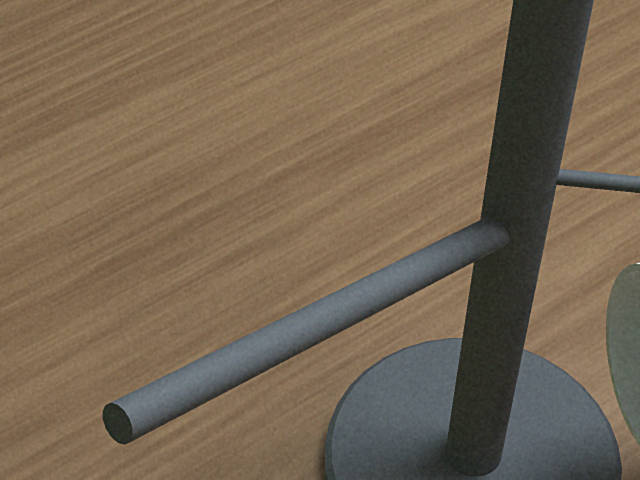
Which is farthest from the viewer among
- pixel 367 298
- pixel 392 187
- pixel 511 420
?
pixel 392 187

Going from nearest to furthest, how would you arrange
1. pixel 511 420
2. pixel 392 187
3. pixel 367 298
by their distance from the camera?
pixel 367 298 < pixel 511 420 < pixel 392 187

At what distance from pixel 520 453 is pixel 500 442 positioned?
0.086 feet

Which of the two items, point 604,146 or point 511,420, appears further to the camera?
point 604,146

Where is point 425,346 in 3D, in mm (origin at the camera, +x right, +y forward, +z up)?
(50, 725, -50)

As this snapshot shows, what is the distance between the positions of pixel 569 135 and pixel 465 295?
13.0cm

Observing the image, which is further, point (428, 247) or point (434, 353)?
point (434, 353)

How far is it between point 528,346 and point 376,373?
8.1cm

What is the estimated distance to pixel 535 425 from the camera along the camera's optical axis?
2.287 ft

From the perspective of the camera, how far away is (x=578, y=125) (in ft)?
2.768

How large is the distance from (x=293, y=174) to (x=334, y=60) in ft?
0.303

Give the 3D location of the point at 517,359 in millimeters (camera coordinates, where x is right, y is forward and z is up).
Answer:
(80, 619, -48)

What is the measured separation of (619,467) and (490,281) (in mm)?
154

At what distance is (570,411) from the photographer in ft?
2.304

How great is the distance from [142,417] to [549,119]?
17.5cm

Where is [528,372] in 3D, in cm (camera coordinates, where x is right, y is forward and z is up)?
(9.8, 71.6, -6.2)

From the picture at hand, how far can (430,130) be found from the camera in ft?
2.752

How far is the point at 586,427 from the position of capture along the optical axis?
2.286 ft

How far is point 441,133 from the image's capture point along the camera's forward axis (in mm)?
838

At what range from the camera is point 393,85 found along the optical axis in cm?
86.2

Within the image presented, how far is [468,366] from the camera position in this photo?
0.624 metres

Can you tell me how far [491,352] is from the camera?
1.999 feet
